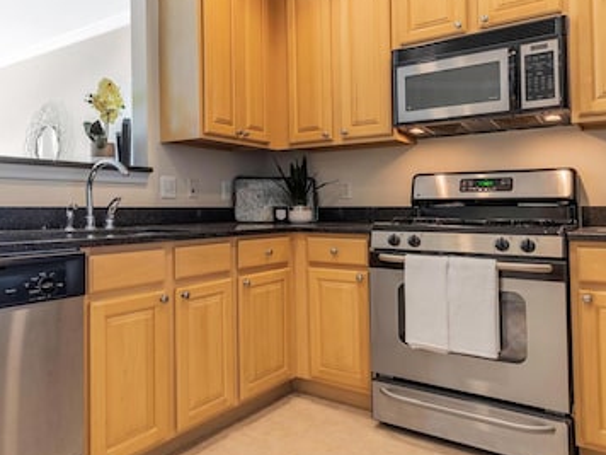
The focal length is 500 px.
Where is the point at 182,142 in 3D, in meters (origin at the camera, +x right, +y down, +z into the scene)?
(-0.68, -0.47, 2.73)

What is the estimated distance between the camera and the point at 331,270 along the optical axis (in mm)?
2695

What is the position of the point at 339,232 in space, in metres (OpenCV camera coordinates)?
(0.18, 0.02, 2.66)

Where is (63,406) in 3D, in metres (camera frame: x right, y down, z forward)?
(-0.78, 0.58, 1.56)

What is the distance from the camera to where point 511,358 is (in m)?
2.21

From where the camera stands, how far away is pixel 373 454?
222cm

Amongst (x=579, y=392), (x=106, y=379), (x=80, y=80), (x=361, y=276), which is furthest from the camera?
(x=80, y=80)

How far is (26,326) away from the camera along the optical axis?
144 centimetres

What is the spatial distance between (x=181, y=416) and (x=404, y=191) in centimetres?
178

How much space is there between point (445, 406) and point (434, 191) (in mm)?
1130

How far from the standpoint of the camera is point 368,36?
2852 millimetres

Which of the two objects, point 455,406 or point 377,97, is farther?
point 377,97

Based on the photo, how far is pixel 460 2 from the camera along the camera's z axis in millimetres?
2583

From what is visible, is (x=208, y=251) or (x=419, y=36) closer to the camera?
(x=208, y=251)

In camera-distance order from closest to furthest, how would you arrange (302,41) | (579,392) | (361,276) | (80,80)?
(579,392)
(361,276)
(302,41)
(80,80)

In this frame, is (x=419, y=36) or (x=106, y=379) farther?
(x=419, y=36)

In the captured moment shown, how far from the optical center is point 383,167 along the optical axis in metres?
3.12

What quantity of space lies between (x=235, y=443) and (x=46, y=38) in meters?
4.58

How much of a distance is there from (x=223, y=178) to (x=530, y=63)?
1754 mm

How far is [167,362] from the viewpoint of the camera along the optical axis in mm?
1981

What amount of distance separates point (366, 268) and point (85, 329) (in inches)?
56.1

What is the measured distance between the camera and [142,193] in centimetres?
258

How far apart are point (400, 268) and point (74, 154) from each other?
371 cm
